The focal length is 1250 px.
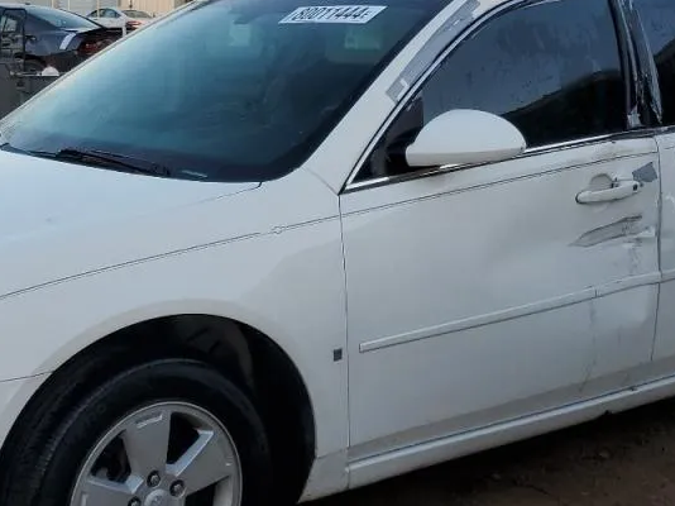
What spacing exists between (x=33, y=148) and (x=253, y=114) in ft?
2.21

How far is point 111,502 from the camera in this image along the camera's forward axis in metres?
2.77

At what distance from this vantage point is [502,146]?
3256 millimetres

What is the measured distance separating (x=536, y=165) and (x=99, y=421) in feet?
5.01

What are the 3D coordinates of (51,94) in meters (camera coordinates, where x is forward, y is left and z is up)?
(4.09, 0.95, 0.53)

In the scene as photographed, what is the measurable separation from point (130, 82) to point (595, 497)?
197cm

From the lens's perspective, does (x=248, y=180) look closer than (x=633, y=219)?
Yes

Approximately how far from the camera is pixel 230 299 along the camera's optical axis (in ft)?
9.55

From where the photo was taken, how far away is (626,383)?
394 cm

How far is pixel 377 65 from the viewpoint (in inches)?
136

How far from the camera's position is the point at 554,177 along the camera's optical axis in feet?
11.9

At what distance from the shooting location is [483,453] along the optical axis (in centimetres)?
438

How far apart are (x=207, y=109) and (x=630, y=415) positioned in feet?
7.19

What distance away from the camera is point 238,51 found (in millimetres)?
3853

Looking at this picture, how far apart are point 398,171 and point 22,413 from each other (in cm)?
121

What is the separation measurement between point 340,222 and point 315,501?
1.09m

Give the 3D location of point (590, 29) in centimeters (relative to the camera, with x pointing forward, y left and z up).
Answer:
(392, -76, 68)

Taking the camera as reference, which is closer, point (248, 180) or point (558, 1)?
point (248, 180)

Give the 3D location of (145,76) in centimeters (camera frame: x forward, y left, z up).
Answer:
(392, 60, 56)

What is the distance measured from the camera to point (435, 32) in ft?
11.6
